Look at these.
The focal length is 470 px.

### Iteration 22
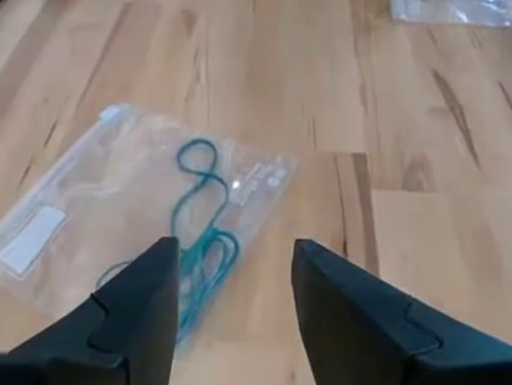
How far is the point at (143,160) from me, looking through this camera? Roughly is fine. approx. 32 centimeters
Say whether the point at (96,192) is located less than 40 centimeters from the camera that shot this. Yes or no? yes

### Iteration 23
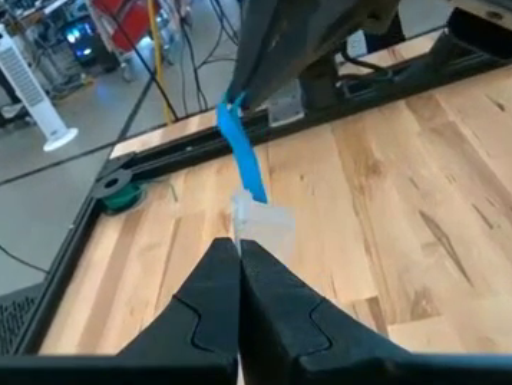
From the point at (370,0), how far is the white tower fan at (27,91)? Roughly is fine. approx. 348 centimeters
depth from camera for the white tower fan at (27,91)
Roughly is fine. approx. 316 centimeters
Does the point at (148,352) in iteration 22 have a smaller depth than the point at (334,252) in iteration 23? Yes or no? yes

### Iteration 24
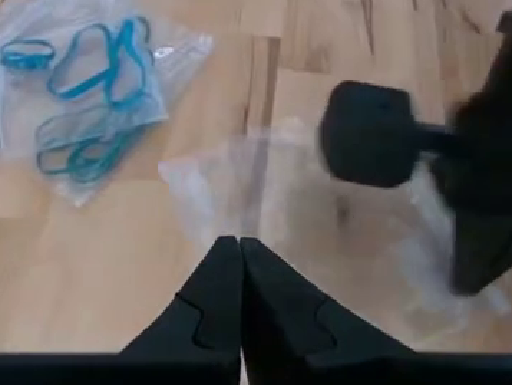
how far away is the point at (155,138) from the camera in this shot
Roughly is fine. approx. 31 centimeters
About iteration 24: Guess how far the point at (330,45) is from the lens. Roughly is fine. approx. 36 centimeters

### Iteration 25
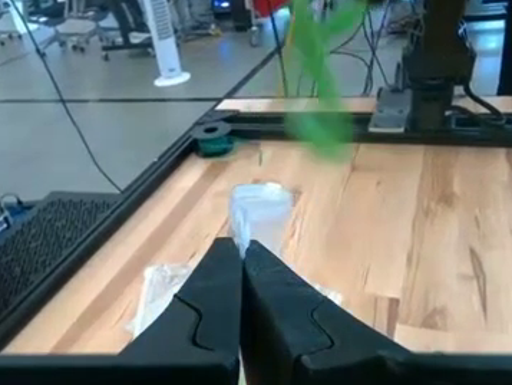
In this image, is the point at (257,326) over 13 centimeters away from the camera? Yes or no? no
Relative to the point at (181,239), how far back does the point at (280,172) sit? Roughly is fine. approx. 11 centimeters
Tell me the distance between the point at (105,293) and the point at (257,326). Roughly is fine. approx. 47 centimeters
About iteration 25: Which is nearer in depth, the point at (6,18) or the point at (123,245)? the point at (123,245)
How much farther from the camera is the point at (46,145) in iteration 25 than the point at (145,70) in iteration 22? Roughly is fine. 243 centimeters
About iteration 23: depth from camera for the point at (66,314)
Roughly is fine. approx. 53 centimeters
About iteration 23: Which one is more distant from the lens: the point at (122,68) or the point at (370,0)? the point at (122,68)
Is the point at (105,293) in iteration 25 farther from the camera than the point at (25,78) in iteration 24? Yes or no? yes
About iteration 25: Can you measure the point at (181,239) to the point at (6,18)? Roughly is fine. approx. 482 centimeters
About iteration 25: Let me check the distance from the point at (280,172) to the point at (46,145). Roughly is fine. approx. 254 centimeters
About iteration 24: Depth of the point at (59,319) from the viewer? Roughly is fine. approx. 25 centimeters
